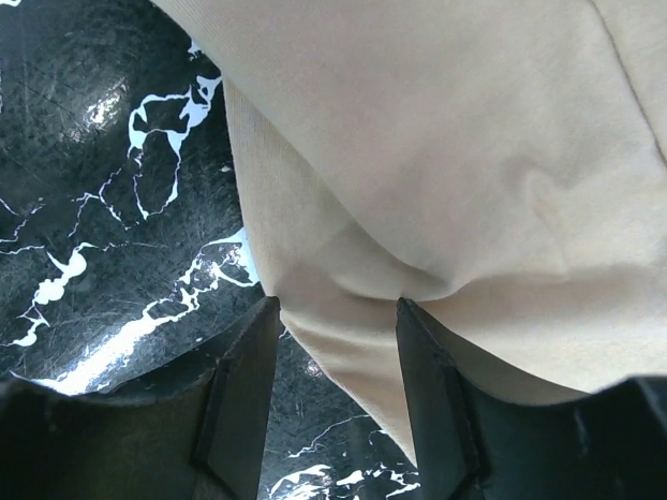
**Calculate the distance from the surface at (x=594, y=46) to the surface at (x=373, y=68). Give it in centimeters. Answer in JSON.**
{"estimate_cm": 6.6}

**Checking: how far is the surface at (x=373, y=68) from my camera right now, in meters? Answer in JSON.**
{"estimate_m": 0.123}

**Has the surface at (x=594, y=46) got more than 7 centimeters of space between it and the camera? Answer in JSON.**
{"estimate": true}

